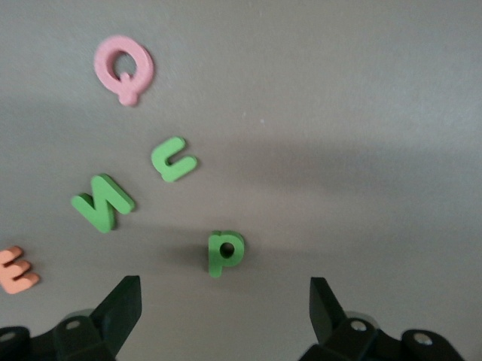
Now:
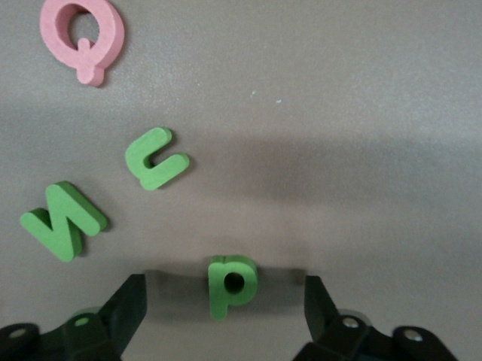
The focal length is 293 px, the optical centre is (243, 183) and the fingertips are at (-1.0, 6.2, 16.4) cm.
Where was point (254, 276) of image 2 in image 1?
[241, 245]
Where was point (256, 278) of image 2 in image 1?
[243, 247]
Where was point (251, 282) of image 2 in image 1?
[239, 250]
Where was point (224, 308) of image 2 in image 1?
[219, 268]
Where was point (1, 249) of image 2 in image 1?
[54, 223]
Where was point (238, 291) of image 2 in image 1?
[229, 256]
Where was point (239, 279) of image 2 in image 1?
[231, 247]
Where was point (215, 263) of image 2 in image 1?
[214, 235]
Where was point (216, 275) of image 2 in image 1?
[214, 244]
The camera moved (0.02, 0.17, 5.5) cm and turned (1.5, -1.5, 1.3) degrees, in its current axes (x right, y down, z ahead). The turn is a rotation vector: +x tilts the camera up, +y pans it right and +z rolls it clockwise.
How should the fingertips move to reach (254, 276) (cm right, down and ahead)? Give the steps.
In image 1: (241, 245)
Lens distortion: small
Corrected for the turn = (241, 245) rotated by (-1.5, 1.5, -1.3) degrees = (250, 253)
Disparity in y = 253 - 276 = -23 px
Pixels from centre = 253 - 183 = 70 px
Depth = (focal length * move down - pixels from centre * move ahead) / disparity = (293 * 0.17 - 70 * 5.5) / (-23) = (49.81 - 385) / (-23) = -335.19 / (-23) = 14.6 cm
Right of the camera = (x - centre x) * depth / focal length = (254 - 243) * 14.6 / 293 = 0.5 cm
Down from the camera = (y - centre y) * depth / focal length = (276 - 183) * 14.6 / 293 = 4.6 cm
From the fingertips = (right, down, depth) - fingertips = (0.5, 4.6, 14.6) - (-1.0, 6.2, 16.4) = (1.5, -1.6, -1.8) cm
Between the fingers? maybe
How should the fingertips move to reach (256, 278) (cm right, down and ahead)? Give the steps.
In image 1: (243, 247)
Lens distortion: small
Corrected for the turn = (243, 247) rotated by (-1.5, 1.5, -1.3) degrees = (252, 255)
Disparity in y = 255 - 278 = -23 px
Pixels from centre = 255 - 183 = 72 px
Depth = (focal length * move down - pixels from centre * move ahead) / disparity = (293 * 0.17 - 72 * 5.5) / (-23) = (49.81 - 396) / (-23) = -346.19 / (-23) = 15.1 cm
Right of the camera = (x - centre x) * depth / focal length = (256 - 243) * 15.1 / 293 = 0.7 cm
Down from the camera = (y - centre y) * depth / focal length = (278 - 183) * 15.1 / 293 = 4.9 cm
From the fingertips = (right, down, depth) - fingertips = (0.7, 4.9, 15.1) - (-1.0, 6.2, 16.4) = (1.7, -1.3, -1.3) cm
Between the fingers? maybe
